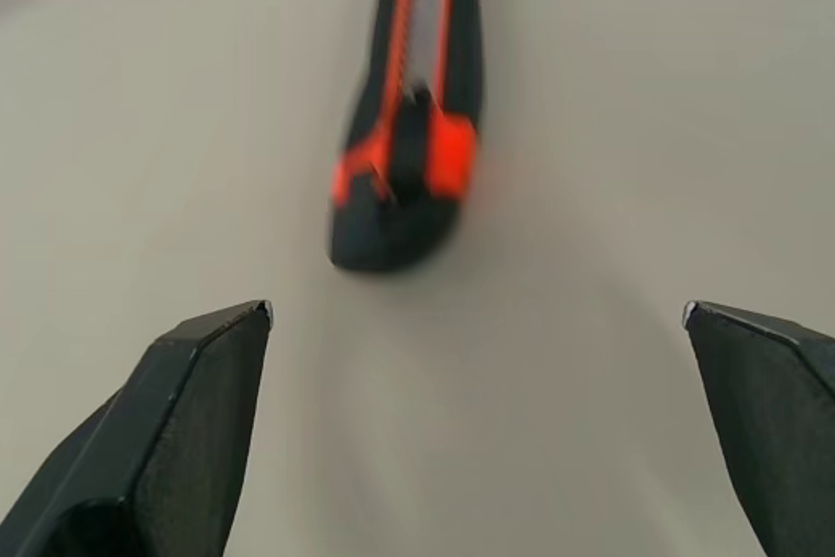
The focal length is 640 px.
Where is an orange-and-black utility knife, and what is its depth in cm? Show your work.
Position in the image: (403, 169)
Edges: (367, 77), (482, 100)
Apparent span = √((482 − 367)² + (100 − 77)²) = 117 px
Physical span ≈ 3.3 cm
Distance = focal length × physical span / apparent span = 640 × 3.3 / 117 = 18.1 cm
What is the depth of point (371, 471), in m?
0.147
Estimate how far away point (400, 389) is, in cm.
15.7
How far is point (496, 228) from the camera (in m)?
0.170
